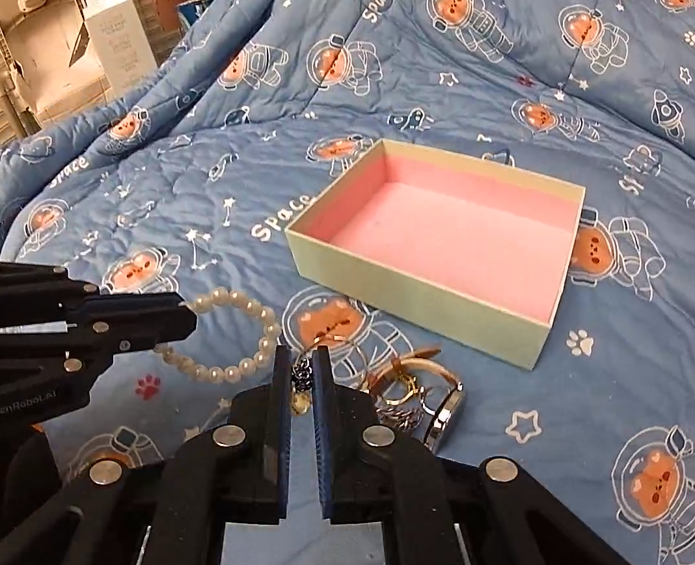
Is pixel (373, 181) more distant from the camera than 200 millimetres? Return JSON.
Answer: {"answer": true}
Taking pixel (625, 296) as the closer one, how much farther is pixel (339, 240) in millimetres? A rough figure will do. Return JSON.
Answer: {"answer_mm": 94}
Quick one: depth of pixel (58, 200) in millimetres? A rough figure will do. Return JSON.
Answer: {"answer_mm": 453}
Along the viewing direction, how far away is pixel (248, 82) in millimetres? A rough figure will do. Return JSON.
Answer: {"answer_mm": 518}
